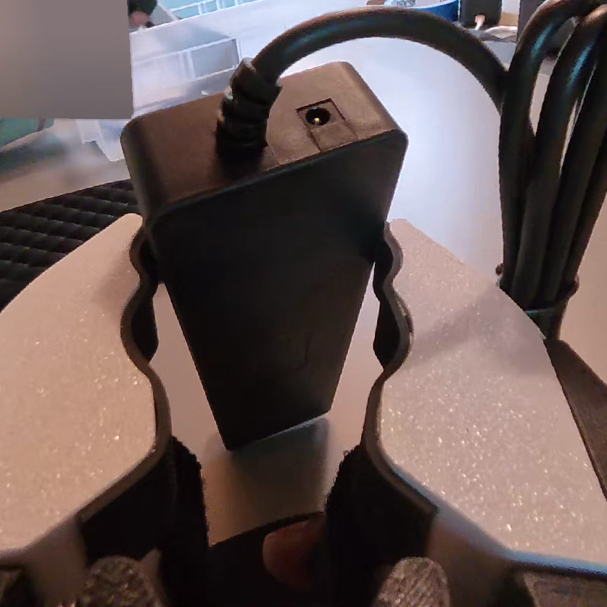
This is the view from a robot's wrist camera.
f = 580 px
distance from the black USB hub @ (264, 288) to the black textured mat @ (15, 258) (cm) = 27.8
distance from the surface at (522, 230) to the surface at (405, 82) (cm) = 49.9
distance from the surface at (463, 379) to the surface at (323, 603) (cm) = 12.3
distance from the surface at (141, 432) to the surface at (576, 405) (cm) = 5.9
distance from camera to the black textured mat @ (15, 258) (cm) = 34.5
